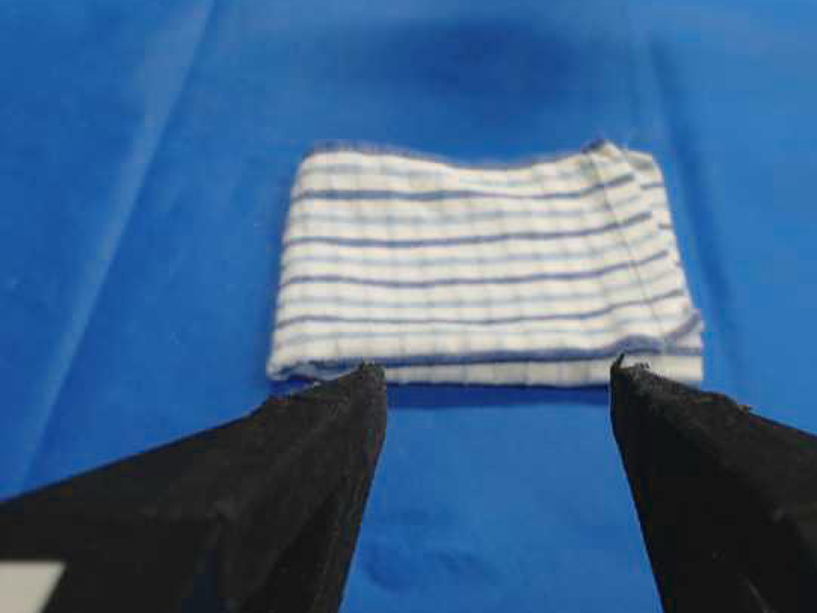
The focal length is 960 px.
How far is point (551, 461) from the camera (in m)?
0.384
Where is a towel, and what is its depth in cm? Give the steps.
Location: (484, 267)
Endpoints: (281, 264), (681, 264)
Size in pixels = 681 − 281 = 400 px
Physical size ≈ 18.3 cm
Depth = focal length × physical size ÷ size in pixels = 960 × 18.3 ÷ 400 = 43.9 cm
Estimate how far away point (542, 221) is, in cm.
46.7
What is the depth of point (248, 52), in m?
0.578
